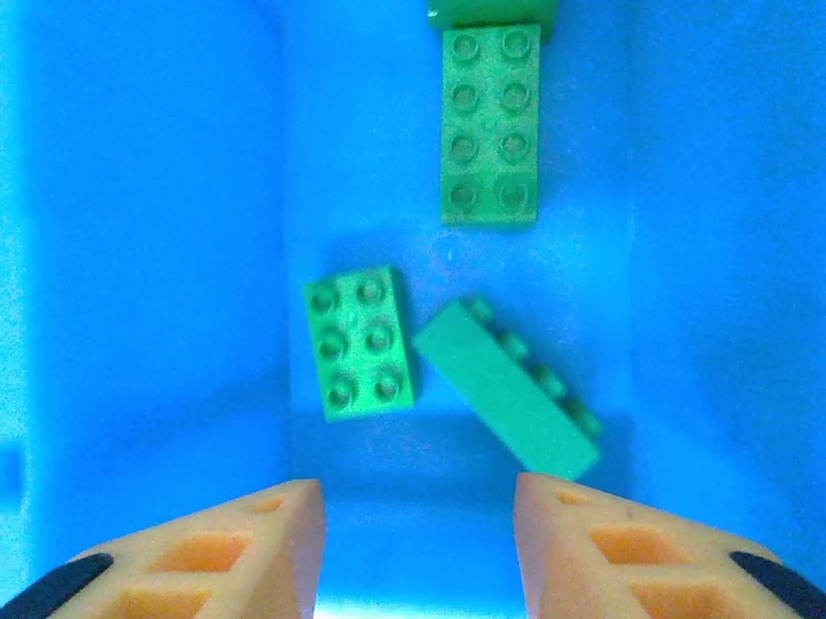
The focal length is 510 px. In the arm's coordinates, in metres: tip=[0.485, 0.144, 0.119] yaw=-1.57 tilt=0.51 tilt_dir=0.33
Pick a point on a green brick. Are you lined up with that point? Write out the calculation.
Green brick: pixel (359, 342)
Spot straight below the gripper: (463, 415)
Gap right in the picture ≈ -0.032 m
Gap up in the picture ≈ 0.028 m
Picture right, in the arm's axes = (cos(yaw), sin(yaw)) = (cos(-1.57), sin(-1.57)) = (0.001, -1.000)
Picture up, in the arm's axes = (-sin(yaw), cos(yaw)) = (1.000, 0.001)
Move = gap right × picture right + gap up × picture up = -0.032 × (0.001, -1.000) + 0.028 × (1.000, 0.001) = (0.028, 0.032) m
New position = tip + move = (0.485, 0.144) + (0.028, 0.032) = (0.513, 0.176) m
Distance to move = √(0.028² + 0.032²) = 0.043 m
Lined up (within 0.02 m)? 0.043 ≥ 0.02, so no
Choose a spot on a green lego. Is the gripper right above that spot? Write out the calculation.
Green lego: pixel (546, 426)
Spot straight below the gripper: (463, 415)
Gap right in the picture ≈ 0.027 m
Gap up in the picture ≈ 0.003 m
Picture right, in the arm's axes = (cos(yaw), sin(yaw)) = (cos(-1.57), sin(-1.57)) = (0.001, -1.000)
Picture up, in the arm's axes = (-sin(yaw), cos(yaw)) = (1.000, 0.001)
Move = gap right × picture right + gap up × picture up = 0.027 × (0.001, -1.000) + 0.003 × (1.000, 0.001) = (0.003, -0.027) m
New position = tip + move = (0.485, 0.144) + (0.003, -0.027) = (0.488, 0.117) m
Distance to move = √(0.003² + (-0.027)²) = 0.027 m
Lined up (within 0.02 m)? 0.027 ≥ 0.02, so no
